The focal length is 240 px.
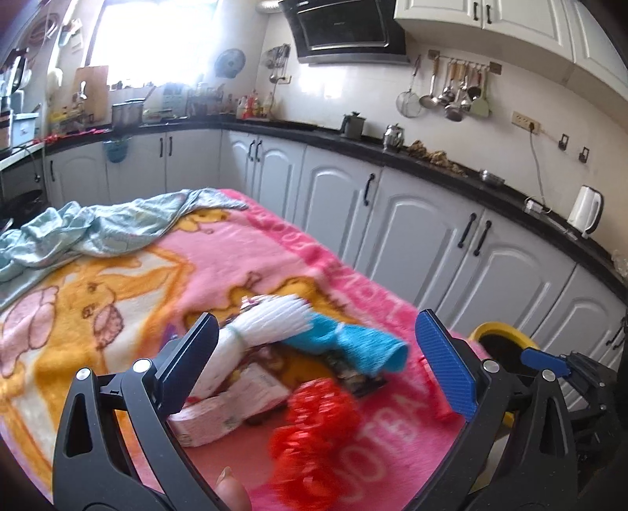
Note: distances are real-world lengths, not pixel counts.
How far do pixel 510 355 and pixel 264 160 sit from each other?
4.520ft

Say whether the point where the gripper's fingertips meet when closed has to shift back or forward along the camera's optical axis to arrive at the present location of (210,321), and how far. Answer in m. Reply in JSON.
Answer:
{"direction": "back", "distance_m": 0.031}

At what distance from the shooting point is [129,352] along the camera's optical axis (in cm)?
19.0

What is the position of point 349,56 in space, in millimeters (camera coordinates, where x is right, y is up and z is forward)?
(228, 1263, 1191)

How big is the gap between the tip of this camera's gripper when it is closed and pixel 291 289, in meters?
0.222

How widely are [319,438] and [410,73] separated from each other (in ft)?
5.228

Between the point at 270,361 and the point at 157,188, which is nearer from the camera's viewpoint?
the point at 270,361

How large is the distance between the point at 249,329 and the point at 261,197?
1.274m

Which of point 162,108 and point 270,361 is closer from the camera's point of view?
point 270,361

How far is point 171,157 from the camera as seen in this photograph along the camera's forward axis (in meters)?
1.295

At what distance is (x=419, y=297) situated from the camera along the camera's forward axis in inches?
34.18

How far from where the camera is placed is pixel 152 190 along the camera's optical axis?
128.2 centimetres

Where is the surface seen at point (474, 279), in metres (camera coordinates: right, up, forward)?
(0.551, -0.101, 0.694)

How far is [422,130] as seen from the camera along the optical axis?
115.1cm

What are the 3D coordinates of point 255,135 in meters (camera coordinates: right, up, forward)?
(-0.343, 0.665, 1.272)

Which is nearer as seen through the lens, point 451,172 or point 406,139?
point 451,172

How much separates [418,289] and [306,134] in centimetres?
81.3

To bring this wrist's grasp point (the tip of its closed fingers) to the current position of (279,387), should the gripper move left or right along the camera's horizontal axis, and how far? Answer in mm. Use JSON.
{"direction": "left", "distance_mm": 30}

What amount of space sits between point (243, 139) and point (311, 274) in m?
1.288

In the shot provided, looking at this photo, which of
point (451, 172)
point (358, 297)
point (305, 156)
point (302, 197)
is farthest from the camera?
point (302, 197)

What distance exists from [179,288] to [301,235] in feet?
0.889

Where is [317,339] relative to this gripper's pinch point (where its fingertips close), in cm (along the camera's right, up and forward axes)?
(0.4, -5.7, 10.8)

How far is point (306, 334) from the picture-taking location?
0.240 meters

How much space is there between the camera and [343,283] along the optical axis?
1.286 ft

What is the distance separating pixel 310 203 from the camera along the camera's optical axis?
3.692ft

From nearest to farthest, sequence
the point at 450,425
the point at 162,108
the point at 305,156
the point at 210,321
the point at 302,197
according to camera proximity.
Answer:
the point at 210,321 < the point at 450,425 < the point at 305,156 < the point at 302,197 < the point at 162,108

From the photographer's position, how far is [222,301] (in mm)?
304
